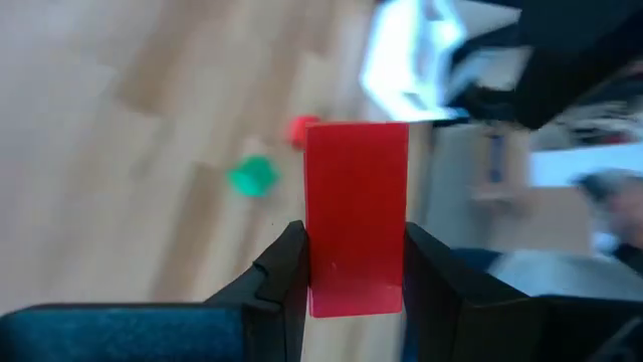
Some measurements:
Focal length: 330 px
please estimate depth for the point at x=82, y=38
Approx. 24.6 cm
In terms of depth, which comes first from the camera: the point at x=348, y=307 or the point at x=282, y=66?
The point at x=348, y=307
Depth-wise, the point at x=257, y=98 or the point at x=118, y=49: which comes first?
The point at x=118, y=49
closest to cam between the point at x=151, y=91 and the point at x=396, y=288?
The point at x=396, y=288
How far from the point at x=257, y=98 is the point at x=151, y=91?
Approx. 11.0 cm
